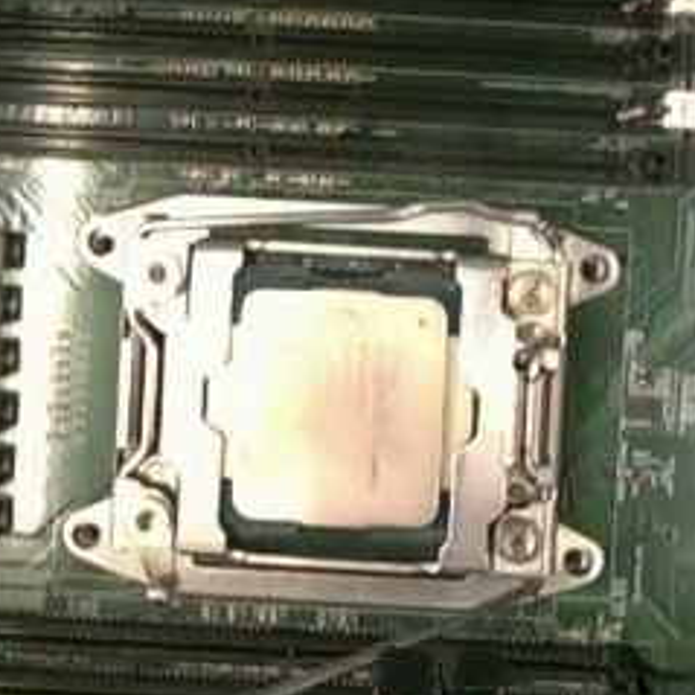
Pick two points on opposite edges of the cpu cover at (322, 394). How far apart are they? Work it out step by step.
Real size ≈ 7.6 cm
Endpoints: (312, 604), (333, 203)
Size in the image = √((333 − 312)² + (604 − 203)²) = 402 px
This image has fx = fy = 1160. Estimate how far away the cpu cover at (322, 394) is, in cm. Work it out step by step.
Distance from the camera = focal length × real size ÷ size in the image = 1160 × 7.6 ÷ 402 = 21.9 cm
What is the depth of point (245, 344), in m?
0.213
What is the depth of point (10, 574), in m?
0.220
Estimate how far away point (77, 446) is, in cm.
22.0
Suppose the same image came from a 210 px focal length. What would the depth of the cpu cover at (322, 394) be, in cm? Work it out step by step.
Distance from the camera = focal length × real size ÷ size in the image = 210 × 7.6 ÷ 402 = 4.0 cm
